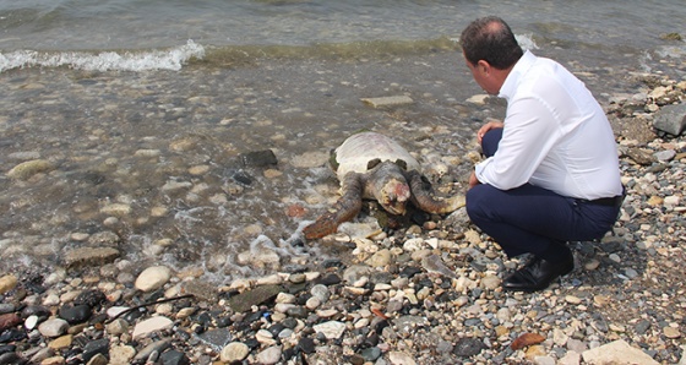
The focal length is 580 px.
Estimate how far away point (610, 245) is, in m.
4.199
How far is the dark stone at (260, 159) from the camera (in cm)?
577.7
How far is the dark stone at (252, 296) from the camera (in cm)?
376.8
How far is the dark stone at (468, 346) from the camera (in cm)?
328.1
